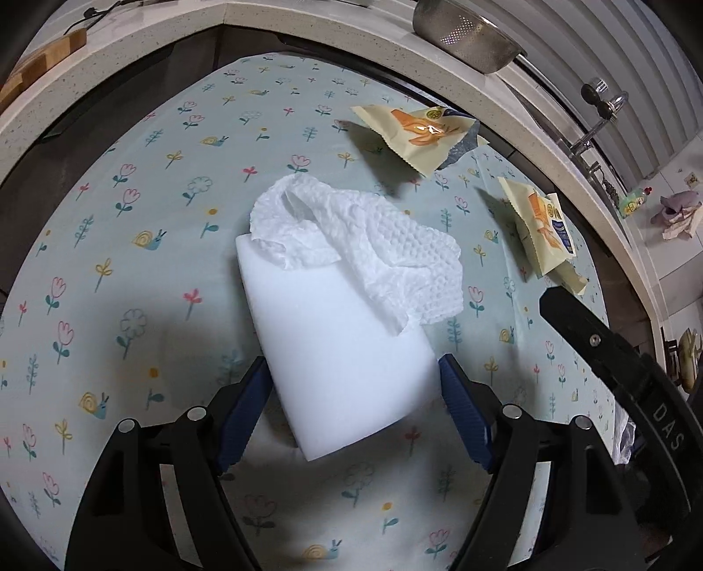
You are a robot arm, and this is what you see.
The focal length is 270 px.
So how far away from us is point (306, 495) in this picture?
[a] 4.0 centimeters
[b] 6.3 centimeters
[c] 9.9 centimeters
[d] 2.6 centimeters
c
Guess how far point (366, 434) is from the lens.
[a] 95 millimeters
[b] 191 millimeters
a
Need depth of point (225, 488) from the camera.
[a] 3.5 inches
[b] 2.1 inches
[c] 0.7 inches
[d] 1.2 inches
a
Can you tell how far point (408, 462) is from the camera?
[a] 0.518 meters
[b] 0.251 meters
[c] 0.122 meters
c
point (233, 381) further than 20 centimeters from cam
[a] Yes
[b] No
b
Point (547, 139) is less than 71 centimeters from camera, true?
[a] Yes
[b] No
a
